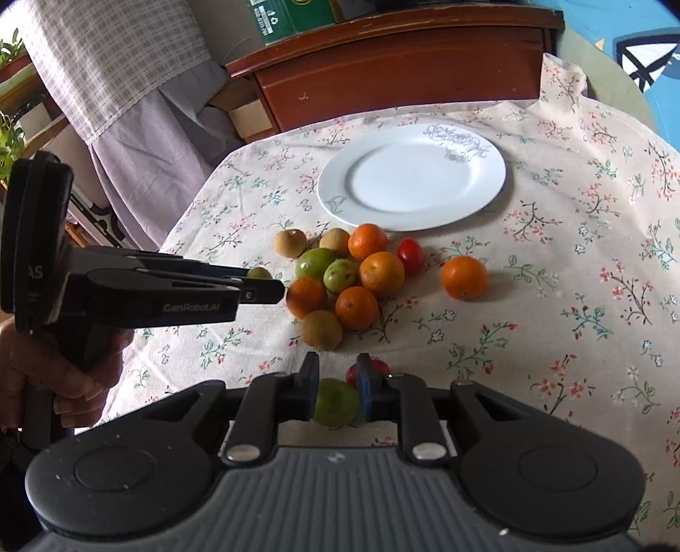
Operator: Depth-wise, which is further back, the red cherry tomato at 409,252 or the green fruit at 336,409?
Robot: the red cherry tomato
Operator: Could you estimate how far the white plate is from the camera in inches? Write numbers in words.
Robot: twelve inches
Operator: Depth estimate for the orange fruit at 355,305, please. Give it in inches. Write numbers in words.
Robot: eight inches
